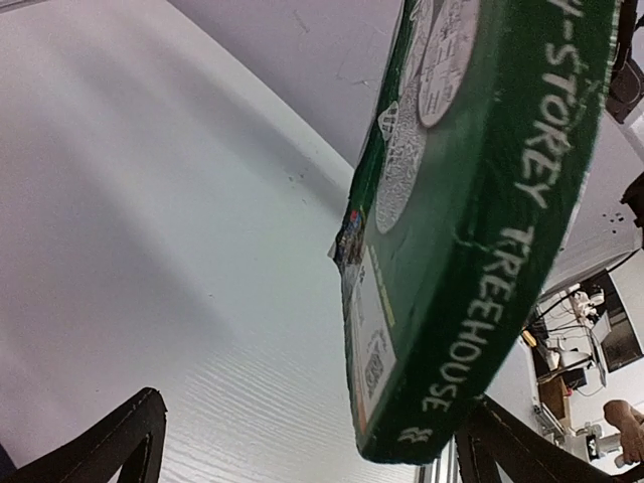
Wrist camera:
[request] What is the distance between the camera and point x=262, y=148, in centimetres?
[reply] 42.1 centimetres
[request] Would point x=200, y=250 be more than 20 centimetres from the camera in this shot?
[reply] Yes
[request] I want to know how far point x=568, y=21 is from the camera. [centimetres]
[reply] 4.0 centimetres
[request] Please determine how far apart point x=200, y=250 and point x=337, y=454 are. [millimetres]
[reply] 223 millimetres
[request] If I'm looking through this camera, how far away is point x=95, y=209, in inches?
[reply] 9.0 inches
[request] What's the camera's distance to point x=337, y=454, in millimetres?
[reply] 270 millimetres
